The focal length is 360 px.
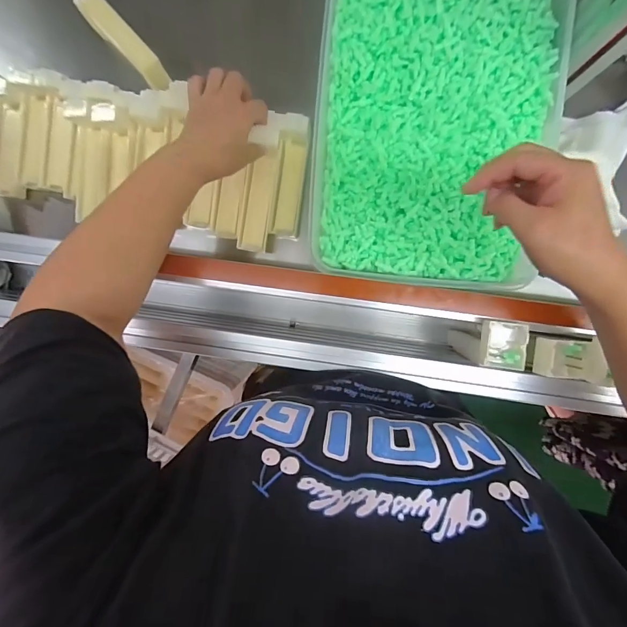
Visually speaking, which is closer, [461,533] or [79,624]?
[79,624]

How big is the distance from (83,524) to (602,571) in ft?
0.85

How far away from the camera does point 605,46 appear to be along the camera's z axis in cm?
32.8

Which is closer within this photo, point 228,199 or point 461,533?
point 461,533

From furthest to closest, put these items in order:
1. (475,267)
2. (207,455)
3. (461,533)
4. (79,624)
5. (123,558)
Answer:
(475,267), (207,455), (461,533), (123,558), (79,624)

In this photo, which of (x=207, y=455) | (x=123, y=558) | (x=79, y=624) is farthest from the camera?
(x=207, y=455)

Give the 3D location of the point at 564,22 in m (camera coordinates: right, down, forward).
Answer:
(0.253, -0.294, 0.368)

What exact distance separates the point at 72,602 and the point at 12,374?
0.441 feet

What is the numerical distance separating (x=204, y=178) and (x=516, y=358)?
0.34 metres

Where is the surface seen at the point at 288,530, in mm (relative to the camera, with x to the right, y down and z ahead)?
(-14, 116, 195)

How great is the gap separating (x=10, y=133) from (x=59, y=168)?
82 millimetres

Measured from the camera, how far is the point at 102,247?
0.883 ft

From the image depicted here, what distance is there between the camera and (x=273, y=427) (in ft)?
0.83

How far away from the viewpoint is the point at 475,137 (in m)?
0.39

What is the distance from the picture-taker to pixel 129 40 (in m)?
0.45

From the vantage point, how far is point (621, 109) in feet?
1.49

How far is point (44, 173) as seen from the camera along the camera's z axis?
0.49m

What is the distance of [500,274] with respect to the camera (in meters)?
0.39

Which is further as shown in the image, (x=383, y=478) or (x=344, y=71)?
(x=344, y=71)

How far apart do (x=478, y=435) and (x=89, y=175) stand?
0.53 meters

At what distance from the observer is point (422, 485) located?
22.8 centimetres

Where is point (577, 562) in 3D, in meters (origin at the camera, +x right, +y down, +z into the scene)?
(0.141, 0.133, 0.193)

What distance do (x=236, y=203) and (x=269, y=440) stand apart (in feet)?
1.03
